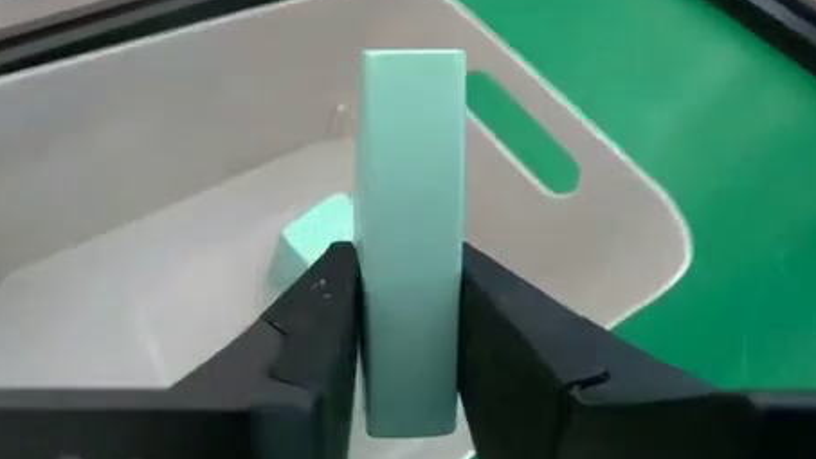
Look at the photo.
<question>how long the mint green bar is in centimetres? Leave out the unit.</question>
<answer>6</answer>
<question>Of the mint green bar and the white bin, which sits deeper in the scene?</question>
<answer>white bin</answer>
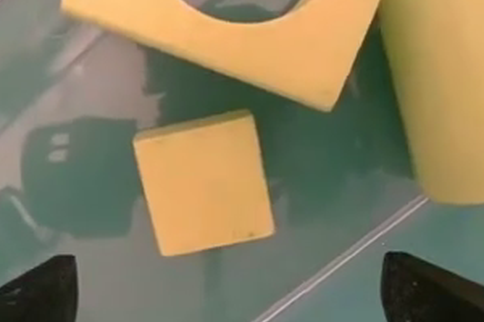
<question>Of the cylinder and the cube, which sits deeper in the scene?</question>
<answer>cube</answer>
